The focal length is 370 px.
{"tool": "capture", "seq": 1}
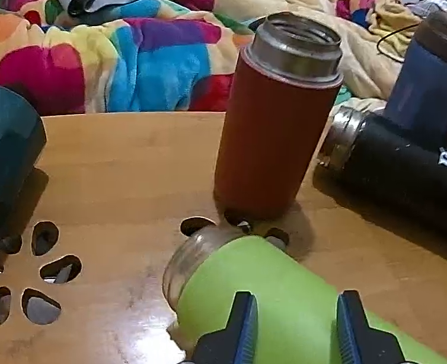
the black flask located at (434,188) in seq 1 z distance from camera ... 24.1 cm.
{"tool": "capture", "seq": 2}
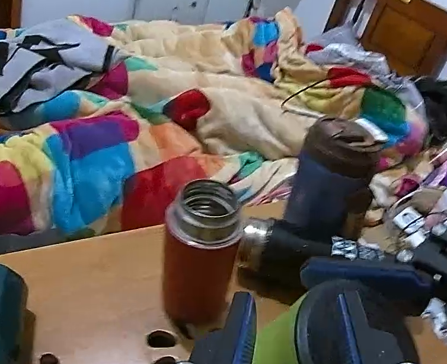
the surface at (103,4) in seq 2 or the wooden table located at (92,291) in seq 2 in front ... The wooden table located at (92,291) in seq 2.
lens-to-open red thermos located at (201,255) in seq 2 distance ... 25.8 cm.
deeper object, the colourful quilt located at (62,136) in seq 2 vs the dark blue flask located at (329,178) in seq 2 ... The colourful quilt.
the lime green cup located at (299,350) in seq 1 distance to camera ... 11.6 cm.
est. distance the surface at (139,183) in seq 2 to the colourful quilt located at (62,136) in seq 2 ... 15.1 cm.
